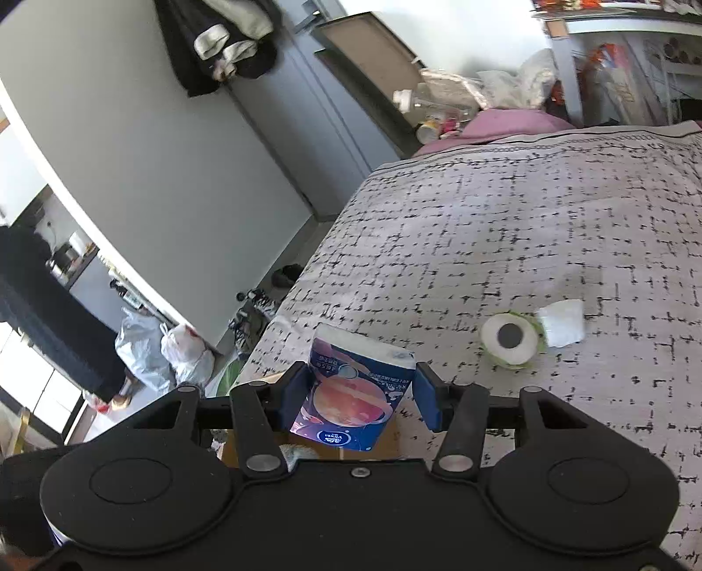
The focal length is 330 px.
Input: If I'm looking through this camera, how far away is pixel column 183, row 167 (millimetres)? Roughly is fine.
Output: I'd say 1200 mm.
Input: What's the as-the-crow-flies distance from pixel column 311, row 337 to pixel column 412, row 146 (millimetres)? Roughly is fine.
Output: That's roughly 597 mm.
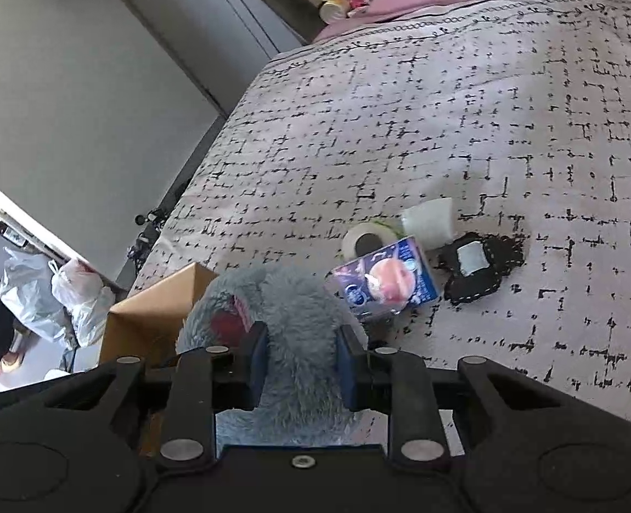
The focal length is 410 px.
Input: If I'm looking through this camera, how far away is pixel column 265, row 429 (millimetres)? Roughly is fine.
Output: I'd say 135 mm.
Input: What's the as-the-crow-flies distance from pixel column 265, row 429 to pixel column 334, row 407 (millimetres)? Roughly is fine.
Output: That's roughly 25 mm.
